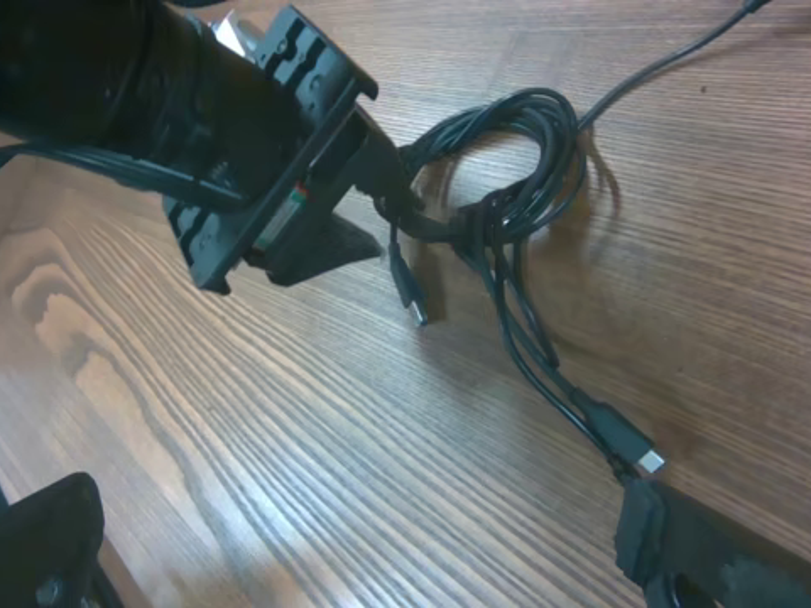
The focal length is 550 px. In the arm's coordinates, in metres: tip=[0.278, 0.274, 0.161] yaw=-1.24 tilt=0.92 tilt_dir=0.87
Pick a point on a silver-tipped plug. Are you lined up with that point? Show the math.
Silver-tipped plug: at (644, 460)
Spot straight below the gripper: (597, 496)
Error right in the picture ≈ 0.021 m
Error up in the picture ≈ 0.014 m
Picture right, in the arm's axes = (cos(yaw), sin(yaw)) = (cos(-1.24), sin(-1.24)) = (0.325, -0.946)
Picture up, in the arm's axes = (-sin(yaw), cos(yaw)) = (0.946, 0.325)
Move = error right · picture right + error up · picture up = 0.021 · (0.325, -0.946) + 0.014 · (0.946, 0.325) = (0.020, -0.015) m
New position = tip + move = (0.278, 0.274) + (0.020, -0.015) = (0.298, 0.259) m
Length of the move = √(0.020² + (-0.015)²) = 0.025 m
Lined up (within 0.02 m)? 0.025 ≥ 0.02, so no
